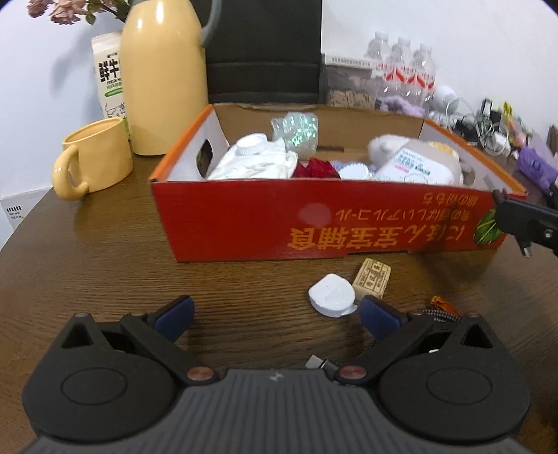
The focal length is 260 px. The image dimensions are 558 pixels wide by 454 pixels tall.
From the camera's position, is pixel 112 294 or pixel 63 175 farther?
pixel 63 175

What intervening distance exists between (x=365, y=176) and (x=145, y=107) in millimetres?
316

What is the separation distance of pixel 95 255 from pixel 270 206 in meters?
0.17

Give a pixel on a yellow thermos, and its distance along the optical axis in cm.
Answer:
[164,77], 29.5 cm

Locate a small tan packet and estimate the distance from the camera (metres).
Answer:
(371, 279), 0.169 metres

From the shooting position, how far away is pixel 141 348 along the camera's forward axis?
0.07m

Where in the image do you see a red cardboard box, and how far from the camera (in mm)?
[279, 223], 172 mm

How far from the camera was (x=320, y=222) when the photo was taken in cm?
17.3

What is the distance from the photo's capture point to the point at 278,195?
0.16 metres

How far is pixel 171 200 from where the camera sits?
15.5cm

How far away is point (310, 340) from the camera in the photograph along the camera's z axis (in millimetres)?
148

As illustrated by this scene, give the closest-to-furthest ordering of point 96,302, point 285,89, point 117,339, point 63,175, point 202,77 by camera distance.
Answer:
point 117,339 < point 96,302 < point 63,175 < point 202,77 < point 285,89

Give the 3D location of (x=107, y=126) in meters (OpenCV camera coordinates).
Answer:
(-0.255, -0.160, 0.306)

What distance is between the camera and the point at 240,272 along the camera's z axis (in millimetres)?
190

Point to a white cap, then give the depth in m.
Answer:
[331,295], 0.160 m

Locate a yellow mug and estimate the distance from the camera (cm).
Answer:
(92,159), 26.0 cm

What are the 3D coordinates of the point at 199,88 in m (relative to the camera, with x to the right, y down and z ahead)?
(-0.121, -0.223, 0.346)

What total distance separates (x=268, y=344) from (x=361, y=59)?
1.558ft

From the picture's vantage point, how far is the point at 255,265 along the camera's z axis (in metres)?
0.20

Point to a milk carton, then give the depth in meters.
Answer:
(108, 77), 0.342 meters

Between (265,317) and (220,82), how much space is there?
0.46 metres

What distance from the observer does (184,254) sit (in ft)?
0.62

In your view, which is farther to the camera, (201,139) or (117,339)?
(201,139)
